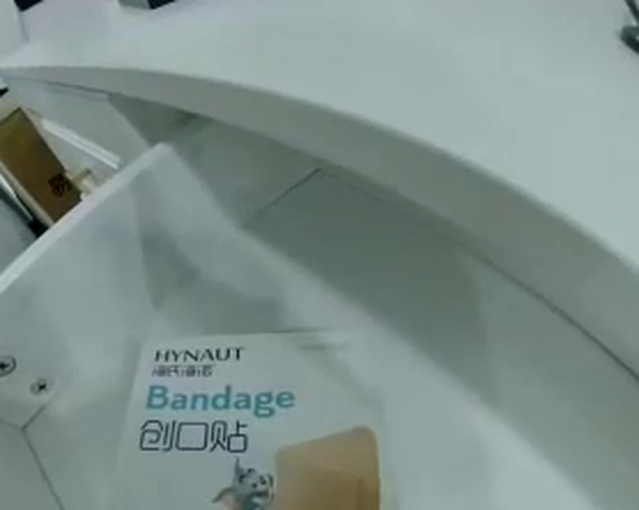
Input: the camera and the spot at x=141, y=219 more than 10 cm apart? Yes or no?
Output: yes
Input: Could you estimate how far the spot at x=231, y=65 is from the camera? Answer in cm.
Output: 11.1 cm
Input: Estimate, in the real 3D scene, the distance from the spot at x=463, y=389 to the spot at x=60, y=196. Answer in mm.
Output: 711 mm
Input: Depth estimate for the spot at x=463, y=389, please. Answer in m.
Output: 0.166 m
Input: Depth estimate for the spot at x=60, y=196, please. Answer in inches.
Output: 22.4 in
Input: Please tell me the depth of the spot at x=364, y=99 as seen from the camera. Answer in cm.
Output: 8.7 cm
